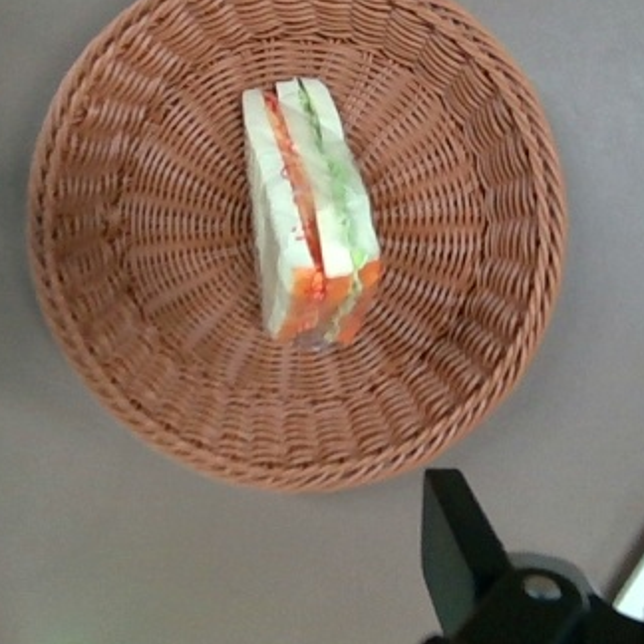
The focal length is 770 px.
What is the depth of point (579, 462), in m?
0.471
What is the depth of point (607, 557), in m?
0.477
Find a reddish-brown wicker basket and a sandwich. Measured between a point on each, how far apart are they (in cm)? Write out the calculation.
Reddish-brown wicker basket: pixel (142, 257), depth ≈ 46.9 cm
Sandwich: pixel (319, 265), depth ≈ 34.4 cm
Offset in the image plane ≈ 10.4 cm
Depth offset = 46.9 - 34.4 = 12.5 cm
Total distance = √(offset in the image plane² + depth offset²) = √(10.4² + 12.5²) = 16.3 cm
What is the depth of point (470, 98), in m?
0.419
